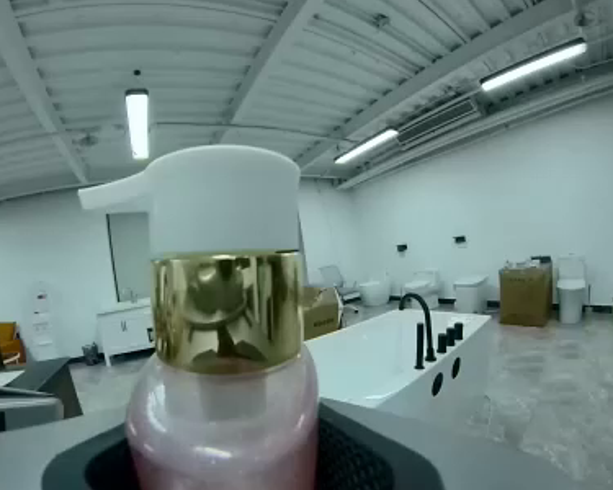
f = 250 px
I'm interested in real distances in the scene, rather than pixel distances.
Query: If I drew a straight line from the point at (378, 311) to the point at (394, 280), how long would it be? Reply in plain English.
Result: About 3.1 feet, straight-line.
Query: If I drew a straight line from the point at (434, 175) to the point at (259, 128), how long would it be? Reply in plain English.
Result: About 10.1 feet, straight-line.
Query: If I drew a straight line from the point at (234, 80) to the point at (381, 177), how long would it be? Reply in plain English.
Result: About 12.0 feet, straight-line.
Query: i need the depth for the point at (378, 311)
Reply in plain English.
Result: 14.5 feet from the camera.
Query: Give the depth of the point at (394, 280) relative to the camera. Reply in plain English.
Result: Roughly 16.7 feet from the viewpoint.
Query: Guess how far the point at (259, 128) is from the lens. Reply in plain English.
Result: Somewhere near 9.5 feet.
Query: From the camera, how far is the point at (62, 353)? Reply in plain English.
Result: The depth is 7.5 feet.
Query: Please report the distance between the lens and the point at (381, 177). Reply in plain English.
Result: Looks like 17.0 feet.
